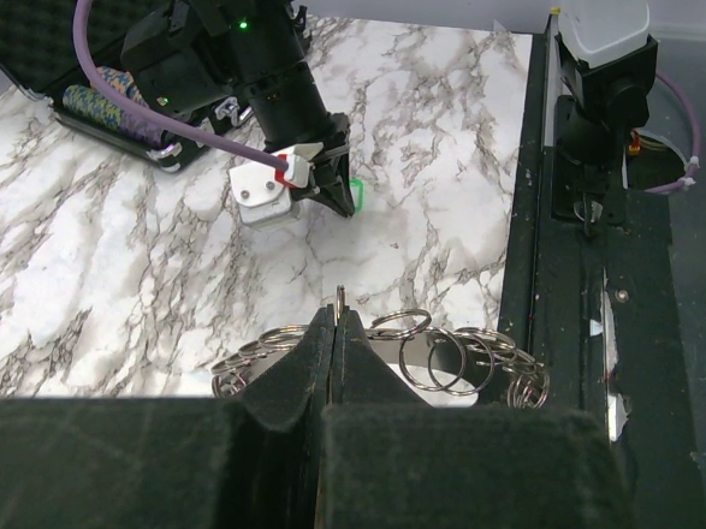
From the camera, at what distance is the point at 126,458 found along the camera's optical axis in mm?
32

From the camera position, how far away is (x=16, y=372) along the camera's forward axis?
0.420 m

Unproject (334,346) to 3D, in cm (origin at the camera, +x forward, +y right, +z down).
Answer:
(11.2, -0.4, 1.9)

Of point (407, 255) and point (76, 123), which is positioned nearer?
point (407, 255)

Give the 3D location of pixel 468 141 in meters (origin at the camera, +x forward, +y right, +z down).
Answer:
(0.551, 0.136, -0.145)

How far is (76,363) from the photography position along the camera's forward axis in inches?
16.56

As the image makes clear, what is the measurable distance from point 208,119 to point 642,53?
441 millimetres

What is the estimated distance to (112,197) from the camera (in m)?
0.535

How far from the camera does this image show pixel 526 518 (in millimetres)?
29

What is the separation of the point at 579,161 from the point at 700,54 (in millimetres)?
295

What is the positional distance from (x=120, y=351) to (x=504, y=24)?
70.0cm

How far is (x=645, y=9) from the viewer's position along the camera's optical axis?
36.3 centimetres

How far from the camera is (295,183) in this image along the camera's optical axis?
0.318 meters

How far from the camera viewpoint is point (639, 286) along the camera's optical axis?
424mm

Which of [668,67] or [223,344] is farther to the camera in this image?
[668,67]

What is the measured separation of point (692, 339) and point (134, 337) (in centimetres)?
49.1

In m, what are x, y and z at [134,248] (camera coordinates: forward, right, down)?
(0.491, -0.228, -0.017)

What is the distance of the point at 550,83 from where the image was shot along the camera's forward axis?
1.977 ft

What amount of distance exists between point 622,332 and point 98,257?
0.508m

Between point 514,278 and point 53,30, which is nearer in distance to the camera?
point 514,278

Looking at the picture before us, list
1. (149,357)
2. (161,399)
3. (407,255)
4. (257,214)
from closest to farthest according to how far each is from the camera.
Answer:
(161,399) < (257,214) < (149,357) < (407,255)

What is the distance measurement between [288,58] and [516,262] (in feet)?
0.916

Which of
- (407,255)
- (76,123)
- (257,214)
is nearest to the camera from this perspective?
(257,214)
